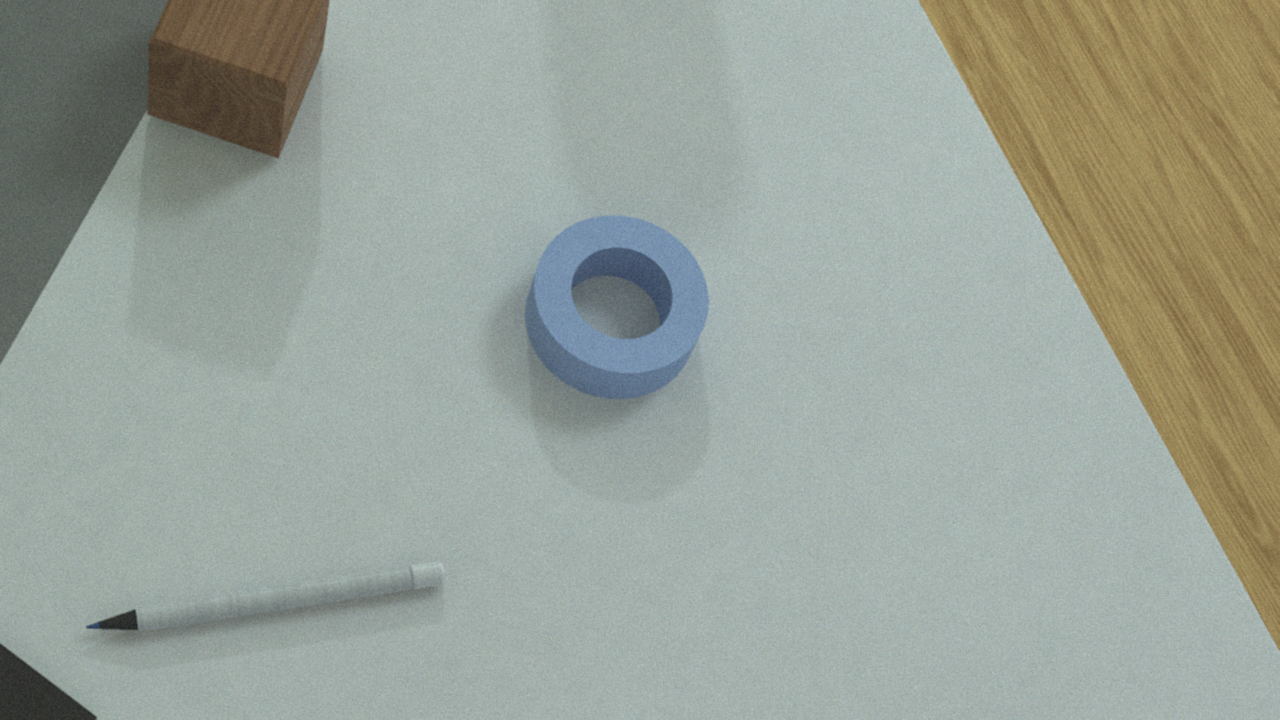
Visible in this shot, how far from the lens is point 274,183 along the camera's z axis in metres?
0.730

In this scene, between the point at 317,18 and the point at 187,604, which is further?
the point at 317,18

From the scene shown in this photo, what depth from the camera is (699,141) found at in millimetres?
768

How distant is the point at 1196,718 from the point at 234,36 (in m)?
0.361

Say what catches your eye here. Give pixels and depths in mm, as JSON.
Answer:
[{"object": "block", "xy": [235, 67], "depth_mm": 695}]

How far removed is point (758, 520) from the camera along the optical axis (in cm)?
71.2

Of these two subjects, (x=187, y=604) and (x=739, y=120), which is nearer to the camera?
(x=187, y=604)

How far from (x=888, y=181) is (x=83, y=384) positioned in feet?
0.895

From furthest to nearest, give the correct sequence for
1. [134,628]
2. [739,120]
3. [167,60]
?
1. [739,120]
2. [167,60]
3. [134,628]

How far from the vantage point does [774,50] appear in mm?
791

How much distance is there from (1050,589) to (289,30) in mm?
292

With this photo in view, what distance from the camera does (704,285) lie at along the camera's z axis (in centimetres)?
72.2

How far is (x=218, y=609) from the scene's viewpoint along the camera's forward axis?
65.9 cm

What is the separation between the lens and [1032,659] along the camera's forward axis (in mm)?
709

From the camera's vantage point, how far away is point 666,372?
2.342 feet

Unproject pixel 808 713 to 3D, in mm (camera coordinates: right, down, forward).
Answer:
(50, 105, 687)

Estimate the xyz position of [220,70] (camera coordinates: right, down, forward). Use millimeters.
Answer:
(-126, -87, 697)

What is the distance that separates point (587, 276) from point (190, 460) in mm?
139
